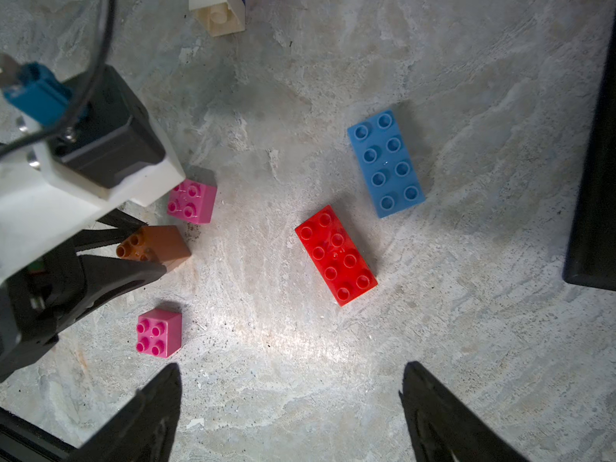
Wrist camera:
If the photo were cut vertically halfway between the blue oblong brick near (385, 164) and the white brick near (220, 16), would the blue oblong brick near (385, 164) be on the left or right piece?
Answer: right
If a scanner read the photo column by column starting from the right, which would it reach first: the white brick near (220, 16) or the red oblong brick near (335, 256)?
Answer: the red oblong brick
In a top-to-bottom list of what's in the photo, would the red oblong brick near (335, 256) be placed after the white brick near (220, 16)?
Answer: yes
Which word, right or left, makes 'the blue oblong brick near (385, 164) is not to the ___ of the gripper' false from the camera's view?
Answer: right
